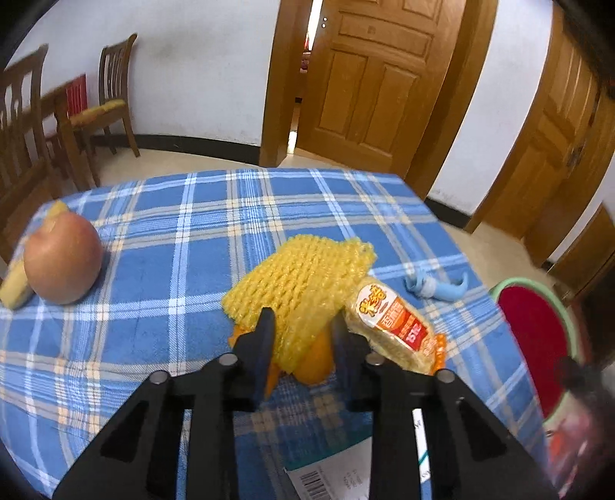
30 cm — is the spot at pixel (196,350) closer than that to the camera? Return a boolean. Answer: true
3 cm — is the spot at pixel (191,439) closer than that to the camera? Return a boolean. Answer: false
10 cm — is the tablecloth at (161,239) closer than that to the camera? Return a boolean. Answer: false
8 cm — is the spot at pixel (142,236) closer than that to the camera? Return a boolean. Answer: false
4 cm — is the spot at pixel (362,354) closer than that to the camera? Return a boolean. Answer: false
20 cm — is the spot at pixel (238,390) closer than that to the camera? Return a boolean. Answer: true
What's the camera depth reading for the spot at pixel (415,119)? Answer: around 109.1 cm
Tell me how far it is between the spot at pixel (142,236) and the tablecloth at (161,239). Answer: around 2.2 cm
